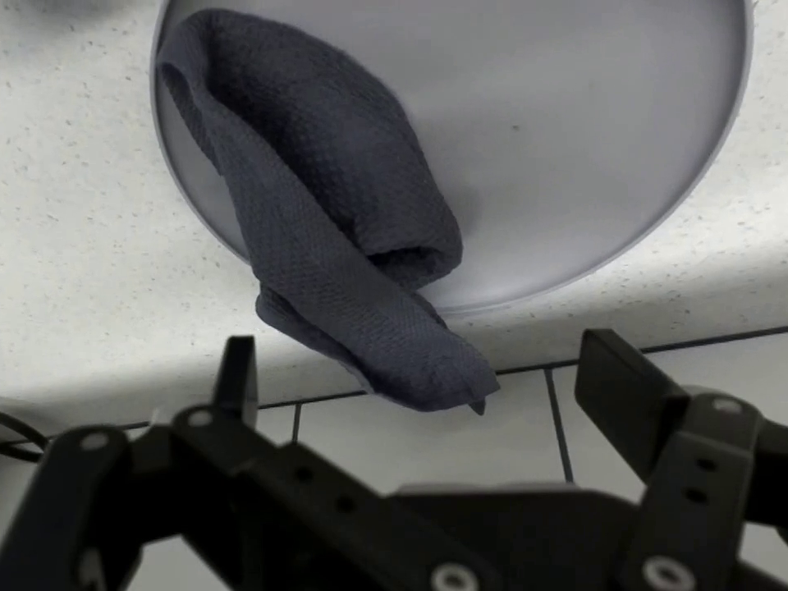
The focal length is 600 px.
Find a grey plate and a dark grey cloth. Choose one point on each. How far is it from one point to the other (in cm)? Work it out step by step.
Grey plate: pixel (571, 95), depth ≈ 27.5 cm
Dark grey cloth: pixel (297, 124), depth ≈ 27.2 cm
Offset in the image plane ≈ 12.7 cm
Depth offset = 27.5 − 27.2 = 0.3 cm
Total distance = √(offset in the image plane² + depth offset²) = √(12.7² + 0.3²) = 12.7 cm
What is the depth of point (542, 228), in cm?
33.2
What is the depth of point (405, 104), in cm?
28.7
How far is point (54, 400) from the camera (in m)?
0.560
